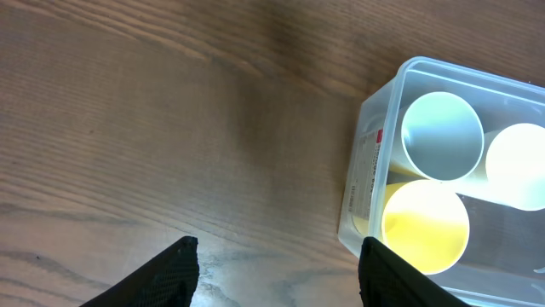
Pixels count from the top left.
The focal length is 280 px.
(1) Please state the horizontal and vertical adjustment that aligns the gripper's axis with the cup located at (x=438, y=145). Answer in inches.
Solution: right by 6.1, down by 1.3
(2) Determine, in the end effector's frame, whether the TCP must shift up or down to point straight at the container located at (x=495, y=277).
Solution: down
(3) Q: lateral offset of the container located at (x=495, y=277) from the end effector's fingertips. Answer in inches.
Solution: right by 10.3
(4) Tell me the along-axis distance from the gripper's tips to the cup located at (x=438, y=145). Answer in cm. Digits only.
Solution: 16.5
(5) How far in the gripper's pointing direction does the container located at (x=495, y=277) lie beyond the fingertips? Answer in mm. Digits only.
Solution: 155
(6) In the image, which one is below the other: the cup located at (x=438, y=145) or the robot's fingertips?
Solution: the robot's fingertips
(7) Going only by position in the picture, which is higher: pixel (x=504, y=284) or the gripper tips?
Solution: the gripper tips
